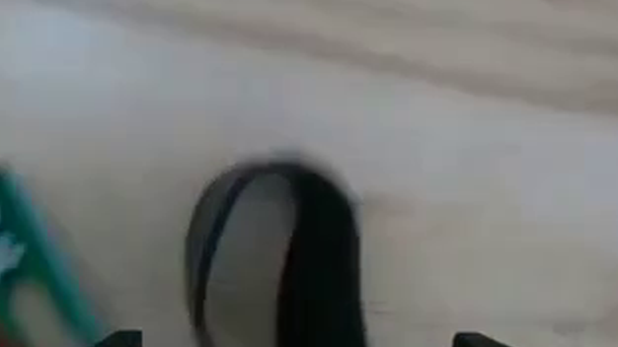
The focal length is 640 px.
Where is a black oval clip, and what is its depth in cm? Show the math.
Location: (287, 314)
Edge pixels: (196, 338), (361, 313)
Apparent size = sqrt((361 - 196)^2 + (338 - 313)^2) = 167 px
Physical size: about 3.2 cm
Distance from the camera = focal length * physical size / apparent size = 640 * 3.2 / 167 = 12.3 cm
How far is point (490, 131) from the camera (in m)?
0.130
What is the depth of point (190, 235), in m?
0.122
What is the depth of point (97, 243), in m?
0.119
